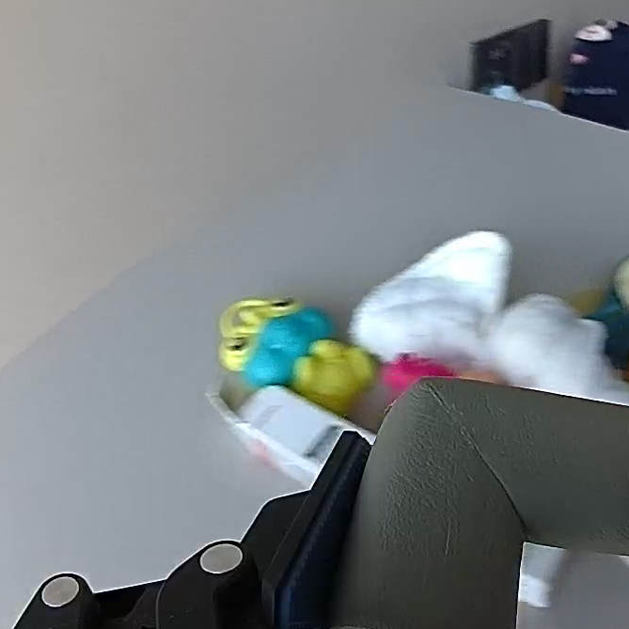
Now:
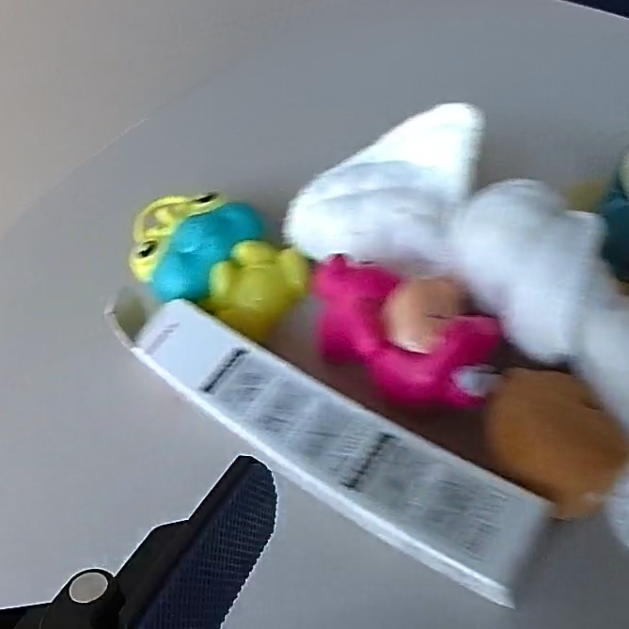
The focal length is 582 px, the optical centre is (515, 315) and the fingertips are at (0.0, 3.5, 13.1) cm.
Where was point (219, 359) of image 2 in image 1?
[317, 432]
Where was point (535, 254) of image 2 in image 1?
[557, 353]
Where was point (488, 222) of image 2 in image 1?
[519, 329]
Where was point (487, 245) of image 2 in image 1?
[519, 347]
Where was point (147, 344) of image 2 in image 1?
[253, 420]
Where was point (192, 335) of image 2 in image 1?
[293, 414]
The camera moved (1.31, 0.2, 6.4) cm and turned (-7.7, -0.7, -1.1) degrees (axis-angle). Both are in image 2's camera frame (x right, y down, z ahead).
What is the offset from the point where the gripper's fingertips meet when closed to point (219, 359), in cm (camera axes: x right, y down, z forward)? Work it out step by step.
Same point in image 1: (317, 432)
Lens distortion: too large to triangulate
Depth ≈ 15.9 cm
Right of the camera ≈ -8.9 cm
Down from the camera ≈ 1.3 cm
Offset = (right, down, depth) - fingertips = (-8.9, 1.3, 15.9) - (0.0, 3.5, 13.1) = (-8.9, -2.2, 2.8) cm
Would the fingertips close on that exact spot? no
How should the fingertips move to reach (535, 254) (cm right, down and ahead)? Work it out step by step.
Same point in image 1: (557, 353)
Lens distortion: small
With the camera's turn undone = (557, 353) rotated by (7.7, 0.7, 1.1) degrees = (564, 276)
Parallax in x = 564 - 535 = 29 px
Pixels from centre = 564 - 515 = 49 px
Depth = (focal length * move right - pixels from centre * move ahead) / parallax = (582 * 1.31 - 49 * 6.4) / 29 = (762.42 - 313.6) / 29 = 448.82 / 29 = 15.5 cm
Right of the camera = (x - centre x) * depth / focal length = (535 - 515) * 15.5 / 582 = 0.5 cm
Down from the camera = (y - centre y) * depth / focal length = (254 - 315) * 15.5 / 582 = -1.6 cm
Offset = (right, down, depth) - fingertips = (0.5, -1.6, 15.5) - (0.0, 3.5, 13.1) = (0.5, -5.1, 2.4) cm
Would the fingertips close on that exact spot? no
